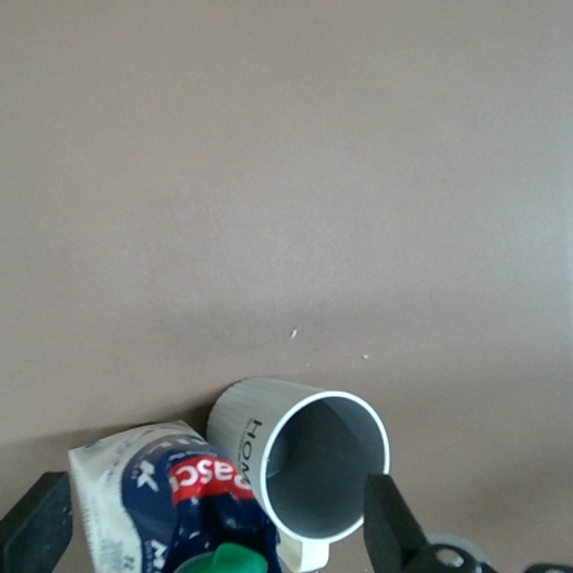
Operator: Relative to the gripper, is the cup on the left?
Robot: No
Operator: How much space is there between your fingertips and the milk?
Robot: The milk is 3.4 centimetres away.
Operator: how far ahead of the gripper tips is the cup along its axis
Robot: Around 15.6 centimetres forward.
